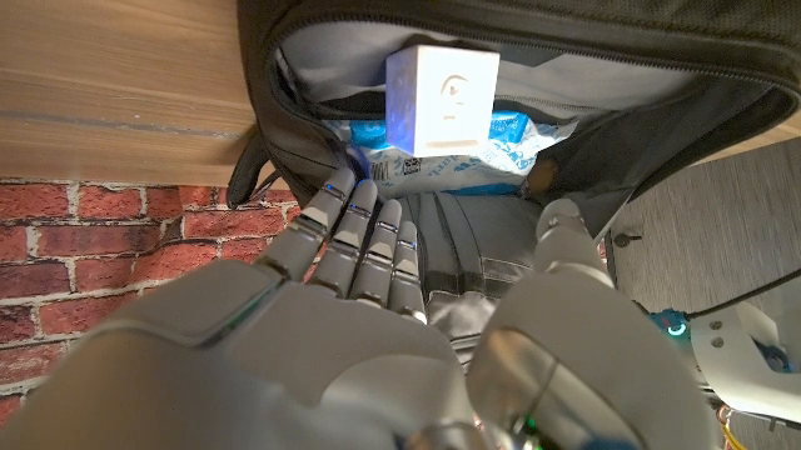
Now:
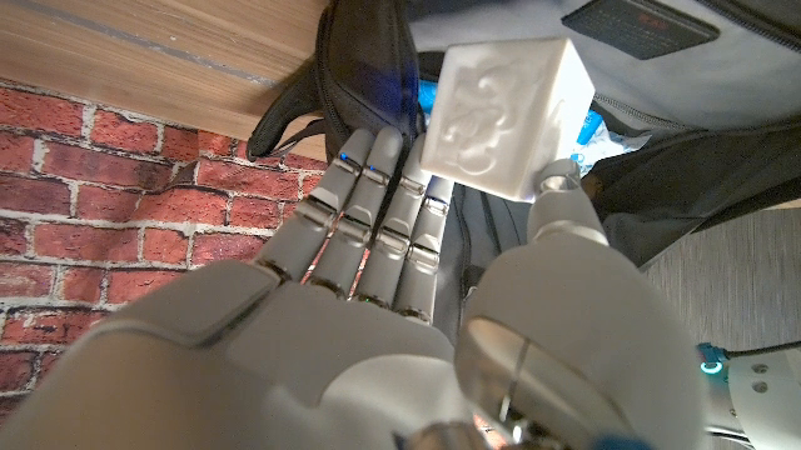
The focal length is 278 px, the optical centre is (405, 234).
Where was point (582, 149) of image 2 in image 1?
[517, 147]
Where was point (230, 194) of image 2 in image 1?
[219, 240]
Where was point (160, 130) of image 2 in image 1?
[143, 193]
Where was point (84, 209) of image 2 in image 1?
[83, 282]
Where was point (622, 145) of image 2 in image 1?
[552, 136]
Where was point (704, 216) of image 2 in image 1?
[633, 185]
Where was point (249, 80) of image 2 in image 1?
[215, 136]
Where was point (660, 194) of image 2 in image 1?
[600, 170]
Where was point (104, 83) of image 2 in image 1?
[82, 163]
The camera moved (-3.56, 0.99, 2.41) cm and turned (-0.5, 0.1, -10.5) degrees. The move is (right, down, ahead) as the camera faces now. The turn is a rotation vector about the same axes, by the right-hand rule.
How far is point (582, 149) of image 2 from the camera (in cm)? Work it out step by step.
Match in image 1: (517, 147)
Lens distortion: small
With the camera's turn undone = (517, 147) rotated by (0.5, -0.1, 10.5) degrees = (531, 166)
Disparity in x = 531 - 582 = -51 px
Pixels from centre = 531 - 405 = 126 px
Depth = (focal length × move right - pixels from centre × move ahead) / disparity = (278 × (-3.56) - 126 × 2.41) / (-51) = (-989.68 - 303.66) / (-51) = -1293.34 / (-51) = 25.4 cm
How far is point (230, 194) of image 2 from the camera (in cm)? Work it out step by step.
Match in image 1: (219, 240)
Lens distortion: small
With the camera's turn undone = (219, 240) rotated by (0.5, -0.1, 10.5) degrees = (220, 204)
Disparity in x = 220 - 230 = -10 px
Pixels from centre = 220 - 405 = -185 px
Depth = (focal length × move right - pixels from centre × move ahead) / disparity = (278 × (-3.56) - (-185) × 2.41) / (-10) = (-989.68 - (-445.85)) / (-10) = -543.83 / (-10) = 54.4 cm
